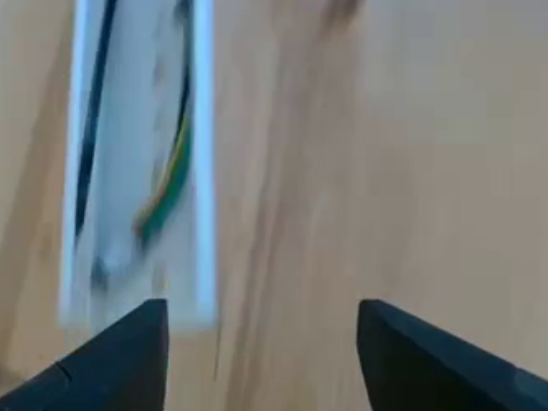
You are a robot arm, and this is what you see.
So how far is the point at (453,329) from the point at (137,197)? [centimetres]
14 cm
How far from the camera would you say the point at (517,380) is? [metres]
0.07 m
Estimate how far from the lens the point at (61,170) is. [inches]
9 in
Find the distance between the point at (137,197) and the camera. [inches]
9 in
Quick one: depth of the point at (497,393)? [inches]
3 in
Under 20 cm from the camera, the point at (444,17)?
nope
